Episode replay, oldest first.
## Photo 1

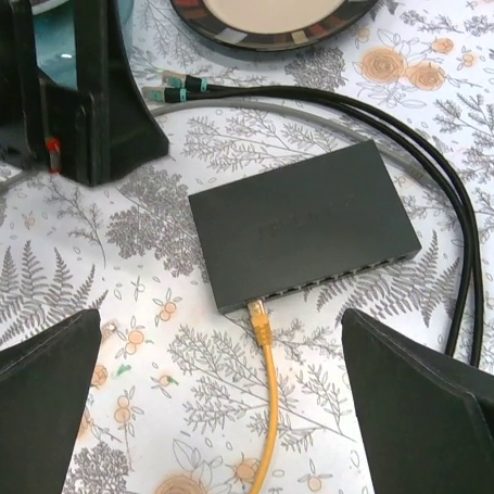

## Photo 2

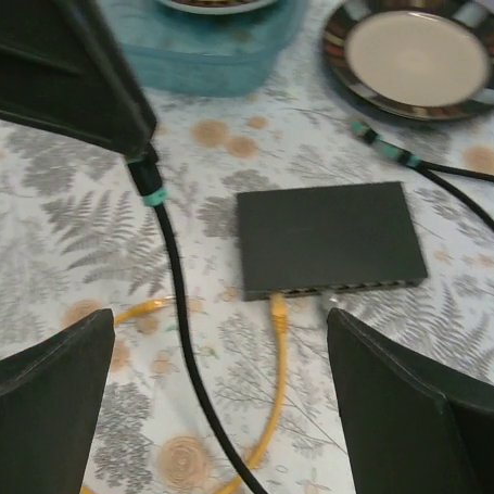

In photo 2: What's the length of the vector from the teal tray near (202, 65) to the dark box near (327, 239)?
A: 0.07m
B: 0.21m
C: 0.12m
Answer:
B: 0.21m
